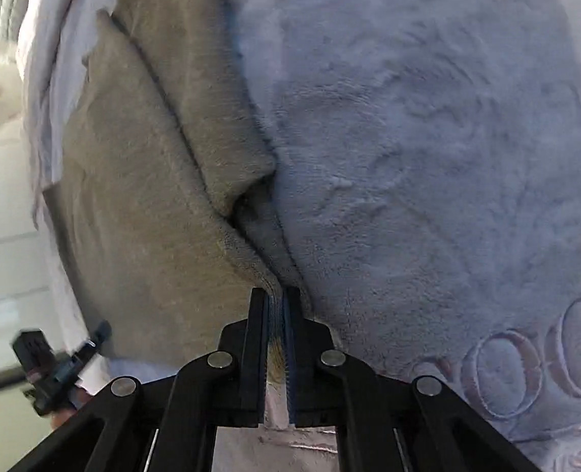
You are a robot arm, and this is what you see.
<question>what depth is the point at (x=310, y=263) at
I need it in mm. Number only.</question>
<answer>107</answer>
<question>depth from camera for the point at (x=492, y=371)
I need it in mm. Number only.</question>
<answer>71</answer>
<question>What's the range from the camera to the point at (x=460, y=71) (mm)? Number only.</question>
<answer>63</answer>
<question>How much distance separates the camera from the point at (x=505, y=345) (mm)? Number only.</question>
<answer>69</answer>
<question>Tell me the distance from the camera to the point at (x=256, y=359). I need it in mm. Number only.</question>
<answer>81</answer>
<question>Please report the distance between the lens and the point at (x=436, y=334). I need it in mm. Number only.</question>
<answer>83</answer>
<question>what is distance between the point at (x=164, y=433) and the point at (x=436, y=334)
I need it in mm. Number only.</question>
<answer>76</answer>
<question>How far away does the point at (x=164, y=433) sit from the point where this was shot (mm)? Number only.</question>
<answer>51</answer>
